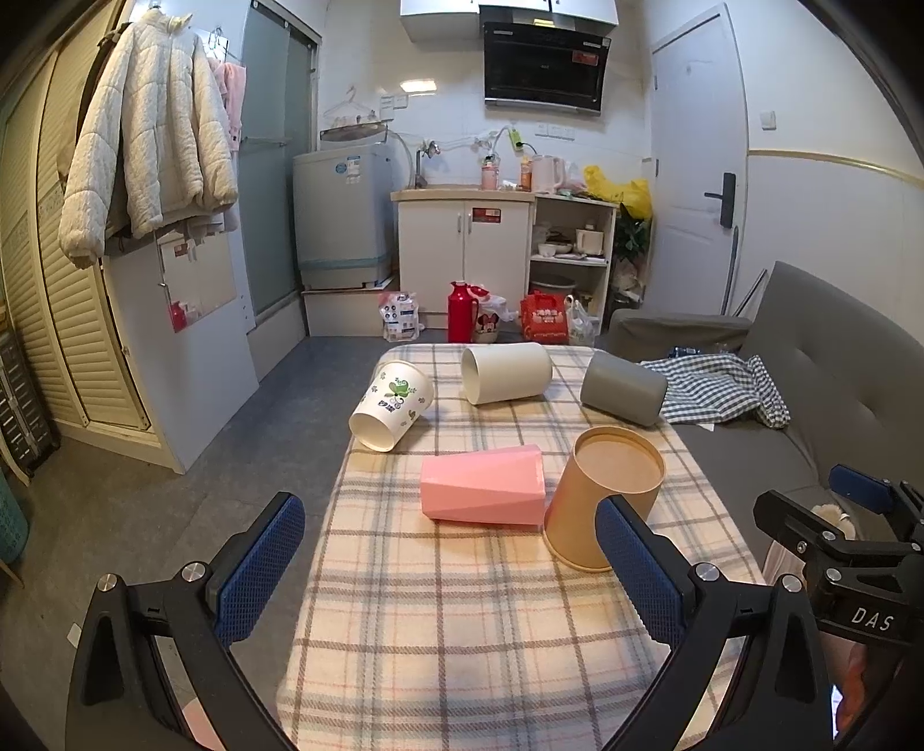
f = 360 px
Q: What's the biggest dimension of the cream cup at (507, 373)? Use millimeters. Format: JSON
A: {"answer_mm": 118}
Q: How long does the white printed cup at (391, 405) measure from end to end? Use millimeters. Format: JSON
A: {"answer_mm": 103}
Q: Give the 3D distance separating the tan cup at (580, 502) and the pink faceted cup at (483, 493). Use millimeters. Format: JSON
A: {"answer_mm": 74}
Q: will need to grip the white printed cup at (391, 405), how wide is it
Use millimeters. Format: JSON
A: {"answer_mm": 62}
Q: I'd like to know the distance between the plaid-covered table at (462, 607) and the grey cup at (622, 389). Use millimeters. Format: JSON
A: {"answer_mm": 307}
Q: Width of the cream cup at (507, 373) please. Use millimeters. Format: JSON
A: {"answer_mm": 70}
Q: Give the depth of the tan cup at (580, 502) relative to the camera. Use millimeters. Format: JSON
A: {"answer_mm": 229}
